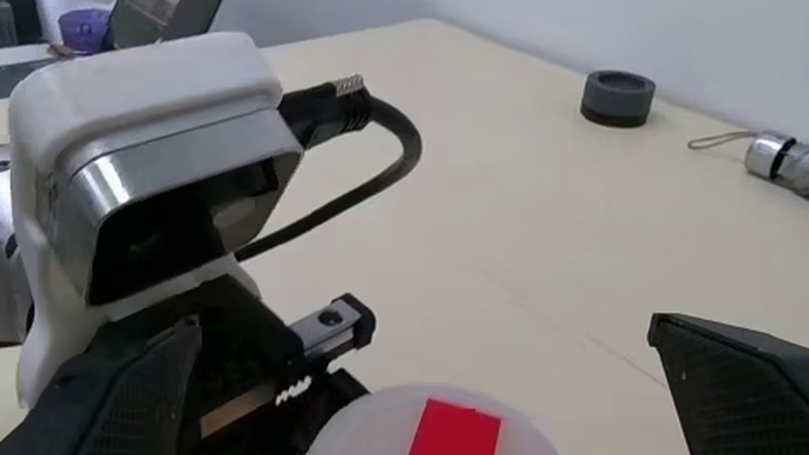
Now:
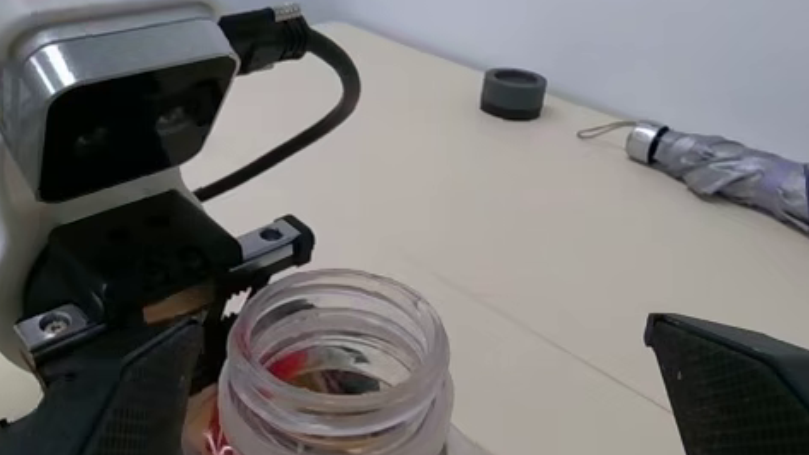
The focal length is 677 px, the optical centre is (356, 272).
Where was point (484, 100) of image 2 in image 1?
[585, 105]
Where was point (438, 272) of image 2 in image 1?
[536, 304]
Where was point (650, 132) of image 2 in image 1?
[775, 145]
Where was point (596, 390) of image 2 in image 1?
out of view
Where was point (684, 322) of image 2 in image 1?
on the gripper
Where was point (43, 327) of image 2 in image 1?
out of view
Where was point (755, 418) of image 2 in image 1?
on the gripper
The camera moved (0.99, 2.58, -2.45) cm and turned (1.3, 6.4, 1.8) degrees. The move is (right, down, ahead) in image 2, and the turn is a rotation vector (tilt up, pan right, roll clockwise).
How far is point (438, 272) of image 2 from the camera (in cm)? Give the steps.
In image 1: (536, 304)
Lens distortion: small
Corrected for the turn = (536, 304) rotated by (-1.3, -6.4, -1.8) degrees = (458, 314)
Parallax in y = 314 − 272 = 42 px
Pixels from centre = 314 − 272 = 42 px
Depth = (focal length × move down − pixels from centre × move ahead) ÷ parallax = (677 × 2.58 − 42 × (-2.45)) ÷ 42 = (1746.66 − (-102.9)) ÷ 42 = 1849.56 ÷ 42 = 44.0 cm
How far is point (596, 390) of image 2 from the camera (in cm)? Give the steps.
In image 1: out of view, so can't triangulate
Estimated depth ≈ 35.7 cm
